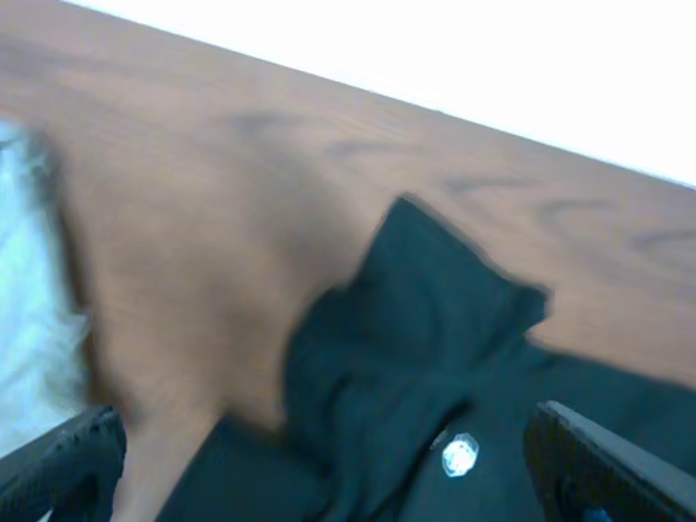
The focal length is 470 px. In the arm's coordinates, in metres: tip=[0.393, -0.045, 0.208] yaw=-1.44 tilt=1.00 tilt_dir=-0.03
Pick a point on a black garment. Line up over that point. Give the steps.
Black garment: at (415, 367)
Where the gripper would land: (233, 494)
Gap right in the image ~ 0.121 m
Gap up in the image ~ 0.085 m
Image right, in the arm's axes = (cos(yaw), sin(yaw)) = (cos(-1.44), sin(-1.44)) = (0.130, -0.991)
Image up, in the arm's axes = (-sin(yaw), cos(yaw)) = (0.991, 0.130)
Move = gap right * image right + gap up * image up = 0.121 * (0.130, -0.991) + 0.085 * (0.991, 0.130) = (0.100, -0.109) m
Target = tip + move = (0.393, -0.045) + (0.100, -0.109) = (0.493, -0.154) m
Length of the move = sqrt(0.100**2 + (-0.109)**2) = 0.148 m
Already lined up (within 0.02 m)? 0.148 >= 0.02, so no
